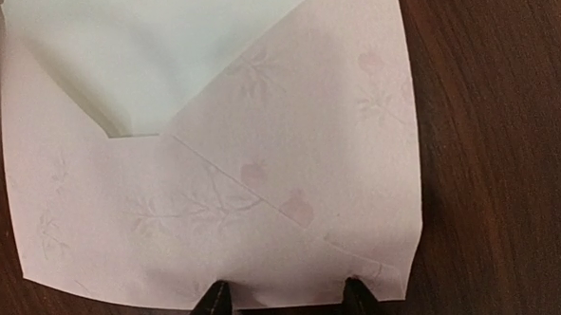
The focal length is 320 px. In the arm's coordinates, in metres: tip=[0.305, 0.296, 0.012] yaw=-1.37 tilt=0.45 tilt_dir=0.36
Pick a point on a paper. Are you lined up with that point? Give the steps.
Paper: pixel (273, 186)
Where the gripper would land: (287, 292)
Error right in the image ≈ -0.004 m
Error up in the image ≈ 0.036 m
Image right, in the arm's axes = (cos(yaw), sin(yaw)) = (cos(-1.37), sin(-1.37)) = (0.199, -0.980)
Image up, in the arm's axes = (-sin(yaw), cos(yaw)) = (0.980, 0.199)
Move = error right · image right + error up · image up = -0.004 · (0.199, -0.980) + 0.036 · (0.980, 0.199) = (0.034, 0.011) m
New position = tip + move = (0.305, 0.296) + (0.034, 0.011) = (0.339, 0.307) m
Distance to move = √(0.034² + 0.011²) = 0.036 m
Lined up (within 0.02 m)? 0.036 ≥ 0.02, so no
